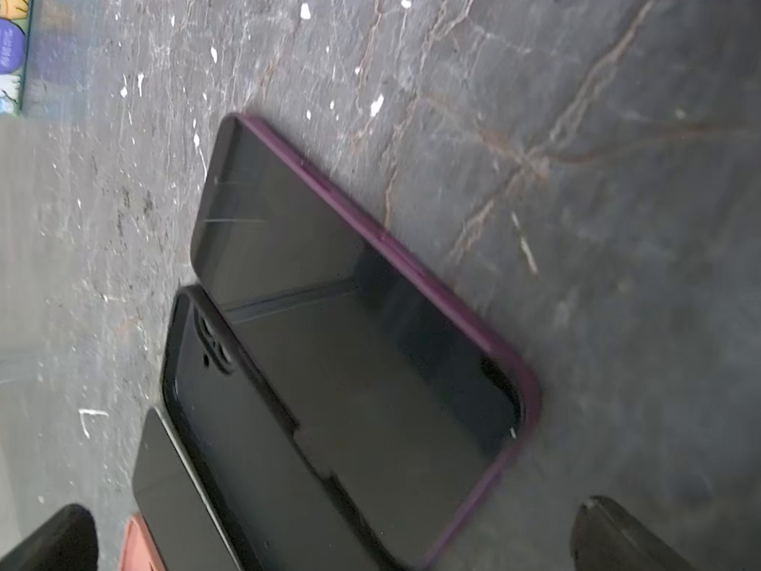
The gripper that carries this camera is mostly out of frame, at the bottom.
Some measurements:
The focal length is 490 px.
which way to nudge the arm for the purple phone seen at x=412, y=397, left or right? Right
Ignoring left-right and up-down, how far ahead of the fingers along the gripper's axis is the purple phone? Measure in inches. 1.8 in
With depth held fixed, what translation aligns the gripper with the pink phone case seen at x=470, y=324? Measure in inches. Right 1.4 in, up 0.7 in
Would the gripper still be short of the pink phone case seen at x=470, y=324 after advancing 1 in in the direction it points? Yes
